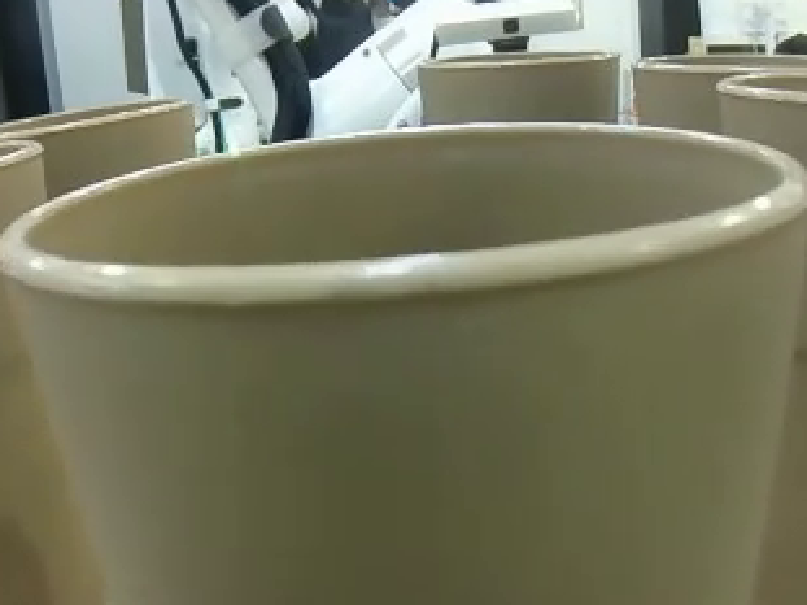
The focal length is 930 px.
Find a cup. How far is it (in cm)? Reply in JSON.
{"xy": [416, 406], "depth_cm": 6.2}
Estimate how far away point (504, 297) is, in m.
0.059
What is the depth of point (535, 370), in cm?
6.1
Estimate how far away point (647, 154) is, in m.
0.109
